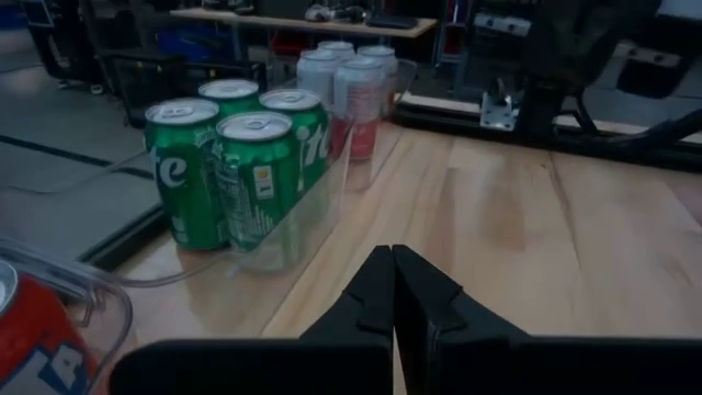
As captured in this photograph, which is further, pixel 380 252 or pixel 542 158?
pixel 542 158

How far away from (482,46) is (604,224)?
235mm

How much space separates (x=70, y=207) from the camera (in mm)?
1759

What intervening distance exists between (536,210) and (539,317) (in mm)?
164

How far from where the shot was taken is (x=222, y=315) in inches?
10.65

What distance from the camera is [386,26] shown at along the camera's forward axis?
2.18 metres

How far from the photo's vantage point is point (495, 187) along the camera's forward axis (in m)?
0.45

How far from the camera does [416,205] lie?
1.328 feet

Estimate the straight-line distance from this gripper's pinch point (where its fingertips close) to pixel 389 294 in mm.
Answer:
36

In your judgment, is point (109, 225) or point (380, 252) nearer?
point (380, 252)

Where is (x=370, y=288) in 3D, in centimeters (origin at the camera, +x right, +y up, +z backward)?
(0.4, -1.9, -7.6)

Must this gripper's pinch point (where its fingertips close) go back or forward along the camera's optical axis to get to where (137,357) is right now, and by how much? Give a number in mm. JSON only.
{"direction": "back", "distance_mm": 74}

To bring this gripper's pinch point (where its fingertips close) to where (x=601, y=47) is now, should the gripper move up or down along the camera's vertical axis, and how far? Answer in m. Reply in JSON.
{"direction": "up", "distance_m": 0.143}

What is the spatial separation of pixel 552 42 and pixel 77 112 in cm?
377.4

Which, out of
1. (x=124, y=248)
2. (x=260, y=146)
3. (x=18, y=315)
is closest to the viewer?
(x=18, y=315)

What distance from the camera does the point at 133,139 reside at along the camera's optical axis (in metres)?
2.62

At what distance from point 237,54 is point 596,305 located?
3.30 meters

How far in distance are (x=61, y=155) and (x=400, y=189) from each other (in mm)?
2827

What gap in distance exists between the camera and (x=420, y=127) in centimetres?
59.8

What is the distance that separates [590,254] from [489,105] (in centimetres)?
34.5

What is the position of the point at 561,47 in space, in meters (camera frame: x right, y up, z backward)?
(0.168, 0.125, -0.286)

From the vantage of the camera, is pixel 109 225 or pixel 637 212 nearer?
pixel 637 212

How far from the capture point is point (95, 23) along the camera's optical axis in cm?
294.7

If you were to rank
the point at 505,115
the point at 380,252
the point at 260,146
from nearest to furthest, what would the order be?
the point at 380,252
the point at 260,146
the point at 505,115

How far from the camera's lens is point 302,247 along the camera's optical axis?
311 mm

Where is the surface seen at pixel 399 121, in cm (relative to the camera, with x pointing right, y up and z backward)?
(7.8, 13.7, -60.7)

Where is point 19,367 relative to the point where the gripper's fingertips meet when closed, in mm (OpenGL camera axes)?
(-123, -37, -9)
